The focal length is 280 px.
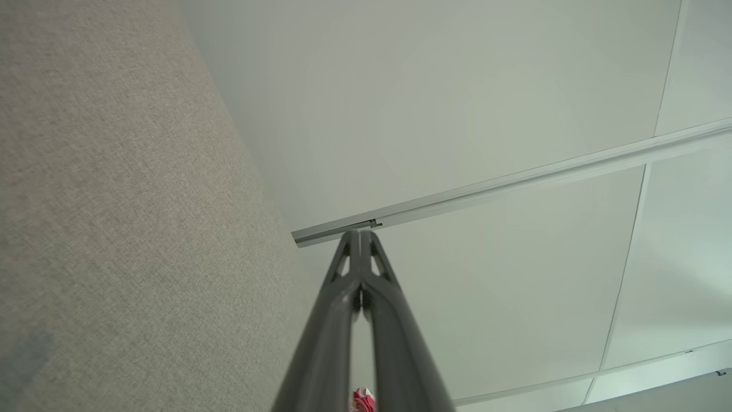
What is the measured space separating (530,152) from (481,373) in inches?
38.13

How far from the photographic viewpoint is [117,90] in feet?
0.629

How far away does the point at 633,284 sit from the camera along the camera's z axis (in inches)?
38.14

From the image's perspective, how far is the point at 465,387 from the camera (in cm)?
123.1

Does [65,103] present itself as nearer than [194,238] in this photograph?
Yes

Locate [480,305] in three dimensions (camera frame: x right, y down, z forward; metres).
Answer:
(0.403, 0.311, 0.981)

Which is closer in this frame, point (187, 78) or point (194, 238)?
point (194, 238)

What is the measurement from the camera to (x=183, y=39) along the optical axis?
312 mm

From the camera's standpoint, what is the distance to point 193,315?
0.204 meters

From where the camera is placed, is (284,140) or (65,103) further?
(284,140)

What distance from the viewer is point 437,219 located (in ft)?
2.644

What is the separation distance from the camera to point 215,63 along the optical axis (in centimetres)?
57.3

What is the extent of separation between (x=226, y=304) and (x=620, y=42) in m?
0.894

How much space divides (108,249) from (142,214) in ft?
0.115

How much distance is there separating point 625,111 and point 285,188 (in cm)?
87.0

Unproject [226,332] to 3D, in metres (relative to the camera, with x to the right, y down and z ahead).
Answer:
(-0.116, 0.097, 0.234)

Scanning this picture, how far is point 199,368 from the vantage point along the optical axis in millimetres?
197

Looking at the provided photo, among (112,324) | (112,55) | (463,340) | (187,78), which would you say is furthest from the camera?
(463,340)

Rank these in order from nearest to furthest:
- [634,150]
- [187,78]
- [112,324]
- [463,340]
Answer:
[112,324] → [187,78] → [634,150] → [463,340]

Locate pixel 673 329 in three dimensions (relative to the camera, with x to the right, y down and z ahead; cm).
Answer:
(128.6, 47.3, 109.4)

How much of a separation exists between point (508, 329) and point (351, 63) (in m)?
1.050

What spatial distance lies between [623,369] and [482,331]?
83.2cm

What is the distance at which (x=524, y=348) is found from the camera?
111.7cm
